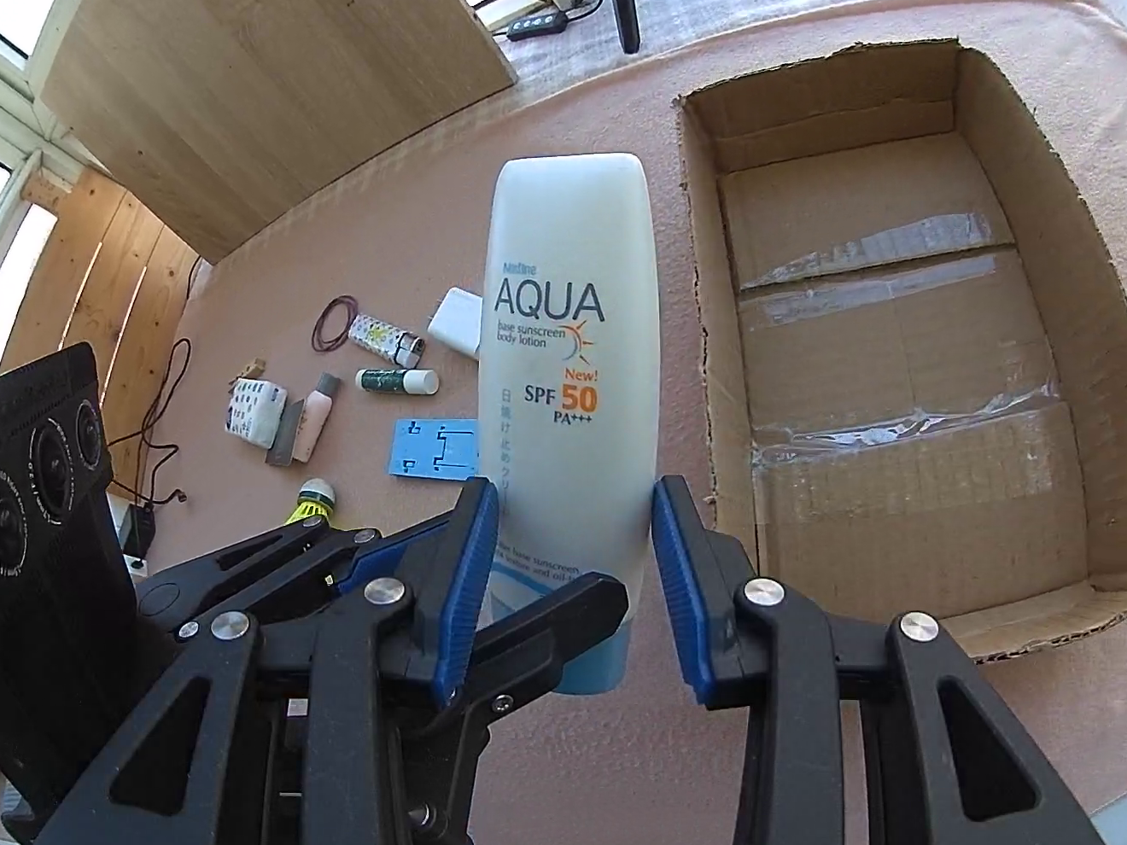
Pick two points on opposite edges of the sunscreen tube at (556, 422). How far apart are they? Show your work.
Real size ≈ 4.1 cm
Edges: (478, 421), (657, 424)
Size in the image = √((657 − 478)² + (424 − 421)²) = 179 px
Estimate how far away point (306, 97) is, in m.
0.436
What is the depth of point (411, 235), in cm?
40.9
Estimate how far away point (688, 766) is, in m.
0.180
